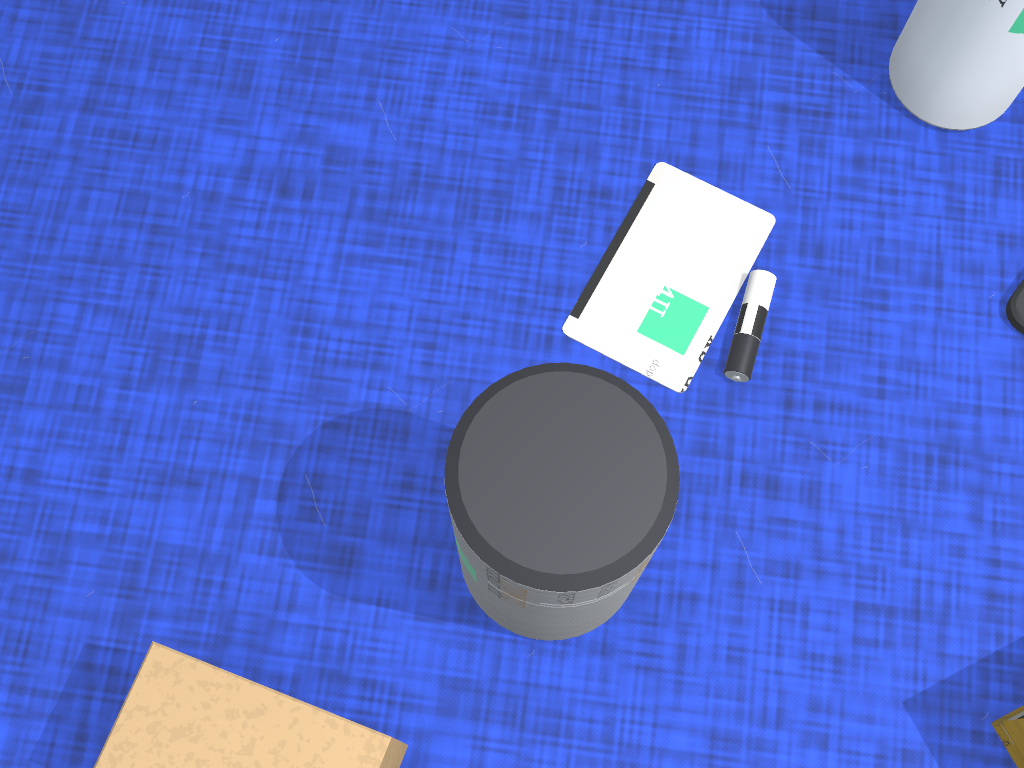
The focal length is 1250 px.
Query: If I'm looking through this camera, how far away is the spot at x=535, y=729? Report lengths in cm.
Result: Approx. 44.2 centimetres
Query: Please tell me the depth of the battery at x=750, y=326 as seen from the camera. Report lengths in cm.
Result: Approx. 47.9 centimetres
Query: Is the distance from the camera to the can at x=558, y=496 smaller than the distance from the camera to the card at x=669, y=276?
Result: Yes
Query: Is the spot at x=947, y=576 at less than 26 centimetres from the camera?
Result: No
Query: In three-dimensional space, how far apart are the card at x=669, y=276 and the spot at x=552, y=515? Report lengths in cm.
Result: Approx. 18.0 centimetres
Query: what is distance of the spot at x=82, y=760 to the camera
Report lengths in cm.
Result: Approx. 43.9 centimetres
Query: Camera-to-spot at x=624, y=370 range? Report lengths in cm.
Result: Approx. 48.4 centimetres
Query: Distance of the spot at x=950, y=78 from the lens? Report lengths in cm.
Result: Approx. 48.3 centimetres
